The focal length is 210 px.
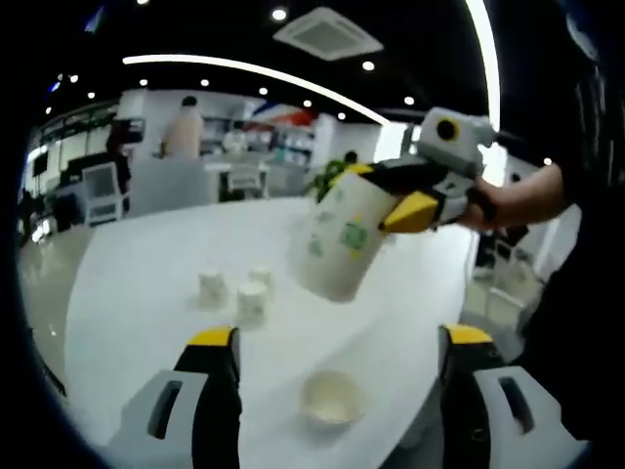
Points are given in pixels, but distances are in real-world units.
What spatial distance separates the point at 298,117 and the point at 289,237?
573.3 cm

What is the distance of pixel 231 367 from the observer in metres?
0.07

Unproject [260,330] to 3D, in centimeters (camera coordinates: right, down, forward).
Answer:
(-14.7, 17.5, 36.1)

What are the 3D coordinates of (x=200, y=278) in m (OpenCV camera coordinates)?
(-0.269, 0.076, 0.348)

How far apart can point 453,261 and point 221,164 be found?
2.90 meters

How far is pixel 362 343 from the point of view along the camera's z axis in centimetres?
38.1

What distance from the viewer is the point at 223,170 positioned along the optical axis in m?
2.41

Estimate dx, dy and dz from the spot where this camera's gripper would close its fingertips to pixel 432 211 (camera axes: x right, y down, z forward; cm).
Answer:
(7.7, -7.3, 2.4)

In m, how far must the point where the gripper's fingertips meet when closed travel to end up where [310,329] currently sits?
0.30

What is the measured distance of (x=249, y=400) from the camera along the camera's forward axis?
0.732 feet

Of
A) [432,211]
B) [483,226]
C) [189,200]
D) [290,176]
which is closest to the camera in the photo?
[432,211]

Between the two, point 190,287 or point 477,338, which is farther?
point 190,287

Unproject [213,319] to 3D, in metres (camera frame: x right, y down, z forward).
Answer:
(-0.247, 0.160, 0.346)

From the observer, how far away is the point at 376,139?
5.59 metres

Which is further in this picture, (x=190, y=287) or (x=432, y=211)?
(x=190, y=287)

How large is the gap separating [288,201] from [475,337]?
1308 millimetres

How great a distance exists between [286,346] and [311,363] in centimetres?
5.7

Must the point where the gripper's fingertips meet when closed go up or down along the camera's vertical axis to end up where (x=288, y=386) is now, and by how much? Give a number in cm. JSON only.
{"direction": "down", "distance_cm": 18.0}

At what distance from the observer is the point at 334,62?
2.77 m

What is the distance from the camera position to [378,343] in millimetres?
385

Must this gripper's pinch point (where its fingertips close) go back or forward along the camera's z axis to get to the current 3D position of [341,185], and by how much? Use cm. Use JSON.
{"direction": "forward", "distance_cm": 2.4}

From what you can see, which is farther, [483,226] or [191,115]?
[191,115]

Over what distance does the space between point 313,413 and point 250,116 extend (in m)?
5.70

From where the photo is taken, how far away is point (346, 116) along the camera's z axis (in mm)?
5835

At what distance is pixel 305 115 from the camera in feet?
17.43

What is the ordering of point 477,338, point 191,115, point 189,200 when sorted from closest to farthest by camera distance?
point 477,338 → point 189,200 → point 191,115

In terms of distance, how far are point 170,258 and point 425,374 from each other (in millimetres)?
721
